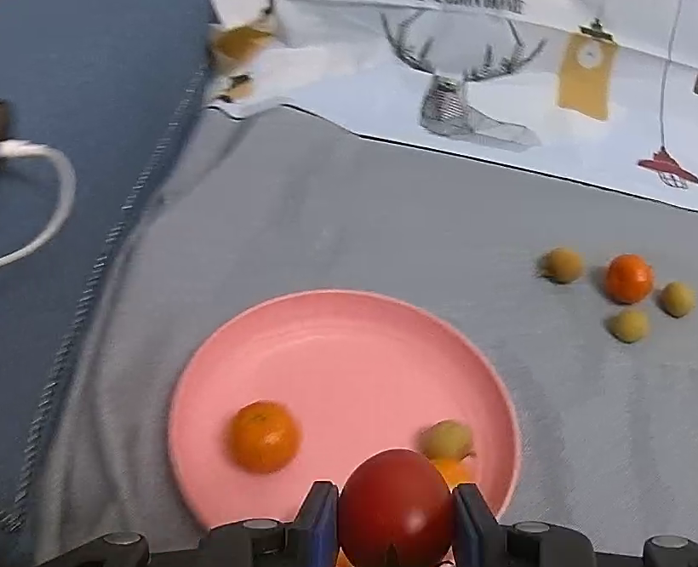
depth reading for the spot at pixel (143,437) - 33.5 cm
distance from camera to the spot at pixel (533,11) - 64.8 cm
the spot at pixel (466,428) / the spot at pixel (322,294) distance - 12.9 cm
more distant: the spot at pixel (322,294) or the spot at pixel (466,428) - The spot at pixel (322,294)
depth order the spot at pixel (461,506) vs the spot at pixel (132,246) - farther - The spot at pixel (132,246)
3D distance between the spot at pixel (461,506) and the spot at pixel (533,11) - 65.7 cm
